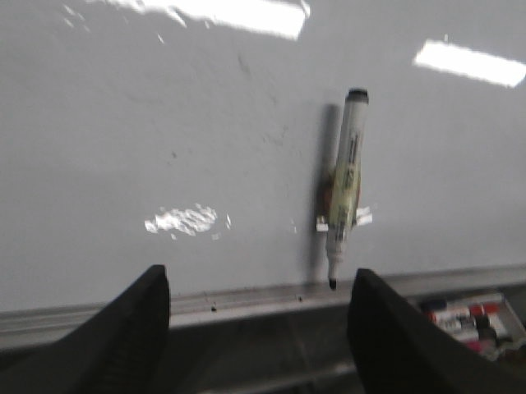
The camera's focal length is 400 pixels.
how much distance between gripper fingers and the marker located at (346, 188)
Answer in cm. 15.5
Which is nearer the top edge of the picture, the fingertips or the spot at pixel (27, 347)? the fingertips
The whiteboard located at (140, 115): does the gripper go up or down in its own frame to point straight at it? up
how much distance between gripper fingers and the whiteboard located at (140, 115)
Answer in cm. 13.7
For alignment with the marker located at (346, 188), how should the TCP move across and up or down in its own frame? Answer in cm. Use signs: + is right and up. (5.5, -2.4)
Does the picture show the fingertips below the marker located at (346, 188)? yes
